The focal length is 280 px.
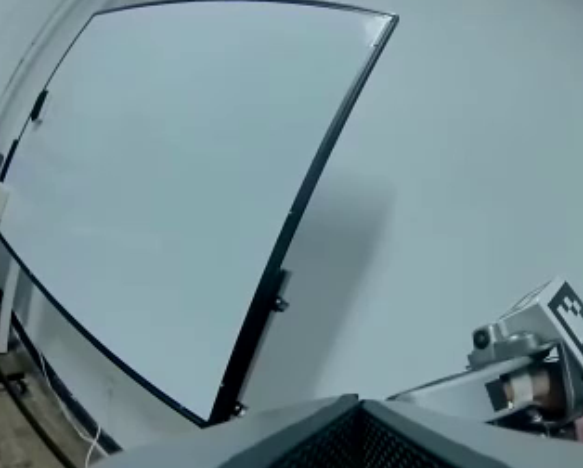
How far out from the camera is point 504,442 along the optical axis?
4.6 centimetres

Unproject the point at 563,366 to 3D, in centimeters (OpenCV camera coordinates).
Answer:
(17.1, 8.4, 11.3)

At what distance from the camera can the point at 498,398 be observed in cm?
12.3

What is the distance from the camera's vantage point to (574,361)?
0.112 meters

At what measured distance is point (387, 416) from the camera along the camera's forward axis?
0.075m

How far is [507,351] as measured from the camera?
0.149 m

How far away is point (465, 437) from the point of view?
5.4 centimetres

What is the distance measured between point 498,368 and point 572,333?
0.068 metres

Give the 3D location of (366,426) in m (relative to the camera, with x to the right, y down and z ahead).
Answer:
(0.024, 0.067, 0.082)

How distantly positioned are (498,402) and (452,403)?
3.4 centimetres

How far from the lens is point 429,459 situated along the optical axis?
1.96 inches

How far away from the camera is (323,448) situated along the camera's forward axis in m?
0.070

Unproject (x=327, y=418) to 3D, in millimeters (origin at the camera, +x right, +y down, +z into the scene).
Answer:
(9, 59, 77)

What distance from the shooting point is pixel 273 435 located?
0.225 feet
